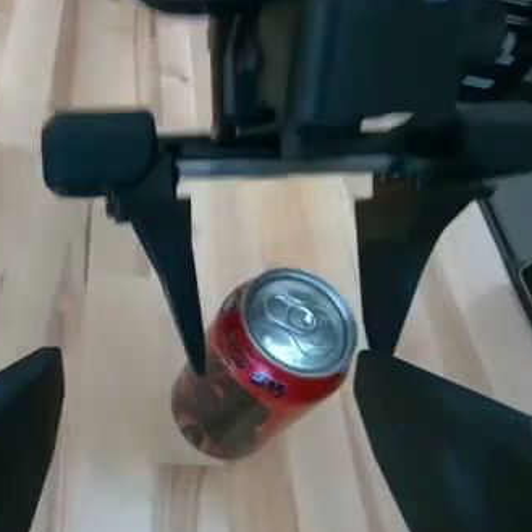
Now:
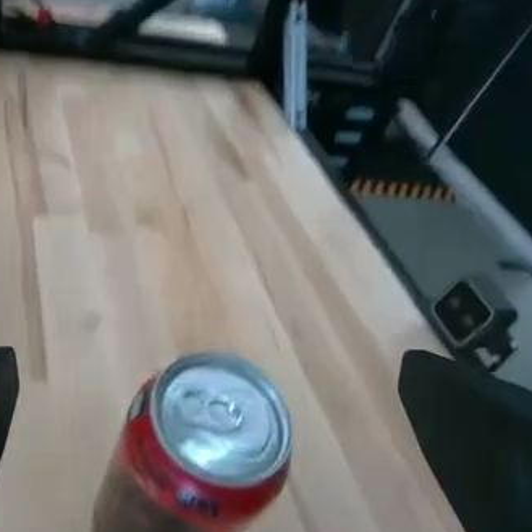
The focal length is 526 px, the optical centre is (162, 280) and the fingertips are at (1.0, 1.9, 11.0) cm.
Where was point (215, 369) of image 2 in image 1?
[298, 284]
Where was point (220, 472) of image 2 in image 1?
[291, 363]
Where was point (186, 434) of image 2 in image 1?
[267, 329]
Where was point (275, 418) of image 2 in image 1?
[343, 329]
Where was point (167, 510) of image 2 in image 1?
[242, 384]
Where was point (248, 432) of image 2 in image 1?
[318, 336]
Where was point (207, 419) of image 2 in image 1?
[286, 321]
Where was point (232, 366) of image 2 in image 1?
[312, 284]
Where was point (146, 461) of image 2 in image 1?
[230, 345]
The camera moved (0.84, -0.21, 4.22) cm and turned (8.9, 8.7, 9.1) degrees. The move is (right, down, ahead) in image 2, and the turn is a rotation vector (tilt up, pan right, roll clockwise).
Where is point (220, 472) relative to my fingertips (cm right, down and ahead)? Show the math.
In image 1: (291, 363)
Lens distortion: small
With the camera's turn undone = (291, 363) rotated by (-8.9, -8.7, -9.1) degrees = (230, 430)
Shift in y = 430 - 472 = -42 px
Pixels from centre = 430 - 280 = 150 px
Depth = (focal length * move down - pixels from centre * move ahead) / shift = (526 * (-0.21) - 150 * 4.22) / (-42) = (-110.46 - 633) / (-42) = -743.46 / (-42) = 17.7 cm
Right of the camera = (x - centre x) * depth / focal length = (220 - 162) * 17.7 / 526 = 2.0 cm
Down from the camera = (y - centre y) * depth / focal length = (472 - 280) * 17.7 / 526 = 6.5 cm
Offset = (right, down, depth) - fingertips = (2.0, 6.5, 17.7) - (1.0, 1.9, 11.0) = (1.0, 4.6, 6.7) cm
Would closing now pinch that exact spot? no
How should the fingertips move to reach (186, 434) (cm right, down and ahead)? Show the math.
In image 1: (267, 329)
Lens distortion: small
With the camera's turn undone = (267, 329) rotated by (-8.9, -8.7, -9.1) degrees = (200, 400)
Shift in y = 400 - 434 = -34 px
Pixels from centre = 400 - 280 = 120 px
Depth = (focal length * move down - pixels from centre * move ahead) / shift = (526 * (-0.21) - 120 * 4.22) / (-34) = (-110.46 - 506.4) / (-34) = -616.86 / (-34) = 18.1 cm
Right of the camera = (x - centre x) * depth / focal length = (186 - 162) * 18.1 / 526 = 0.8 cm
Down from the camera = (y - centre y) * depth / focal length = (434 - 280) * 18.1 / 526 = 5.3 cm
Offset = (right, down, depth) - fingertips = (0.8, 5.3, 18.1) - (1.0, 1.9, 11.0) = (-0.2, 3.4, 7.1) cm
Would closing now pinch that exact spot? no
